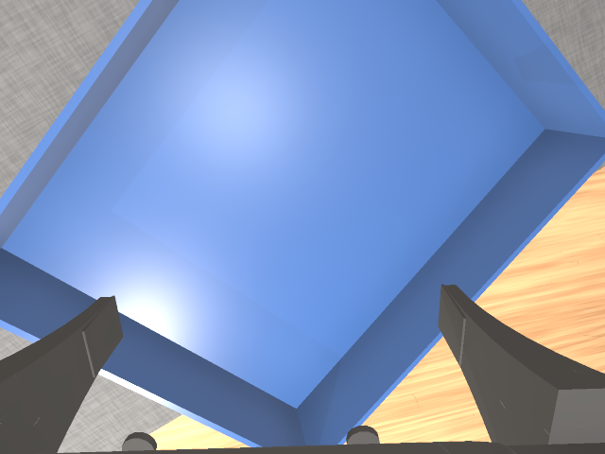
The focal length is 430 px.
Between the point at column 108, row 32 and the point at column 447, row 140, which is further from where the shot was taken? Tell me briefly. That would be the point at column 447, row 140.
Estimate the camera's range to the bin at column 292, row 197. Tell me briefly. It's 31.2 centimetres away.
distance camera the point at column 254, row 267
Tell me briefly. It's 32.4 centimetres away.
